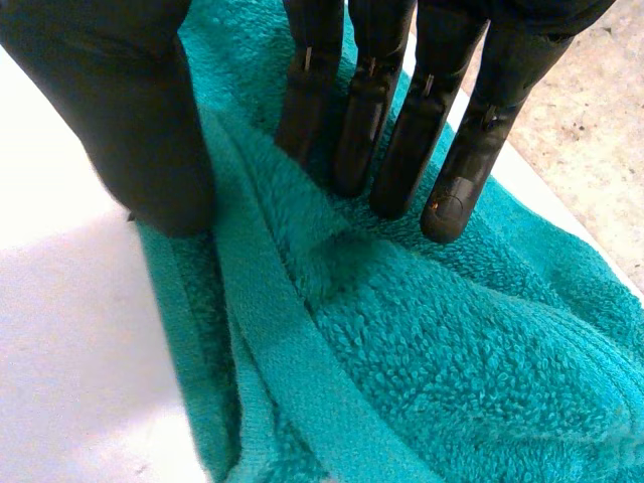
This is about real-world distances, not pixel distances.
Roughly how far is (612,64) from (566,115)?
7.3 cm

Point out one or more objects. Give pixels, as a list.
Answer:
- towel (403,352)

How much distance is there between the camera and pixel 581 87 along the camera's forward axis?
0.516m

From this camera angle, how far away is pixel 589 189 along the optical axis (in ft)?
1.755

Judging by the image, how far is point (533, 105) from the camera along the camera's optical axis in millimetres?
553

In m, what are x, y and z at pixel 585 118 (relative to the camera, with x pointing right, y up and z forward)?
(0.354, 0.159, 0.521)

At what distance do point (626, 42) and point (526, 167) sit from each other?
0.586 ft

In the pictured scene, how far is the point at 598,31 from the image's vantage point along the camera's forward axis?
1.624ft

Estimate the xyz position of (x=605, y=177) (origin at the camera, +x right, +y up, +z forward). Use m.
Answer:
(0.381, 0.080, 0.521)

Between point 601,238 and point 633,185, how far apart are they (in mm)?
78

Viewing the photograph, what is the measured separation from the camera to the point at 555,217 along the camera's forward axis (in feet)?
1.550

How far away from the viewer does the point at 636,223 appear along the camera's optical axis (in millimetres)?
511

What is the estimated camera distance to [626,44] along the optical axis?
48.2cm

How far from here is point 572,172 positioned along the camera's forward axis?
21.34 inches
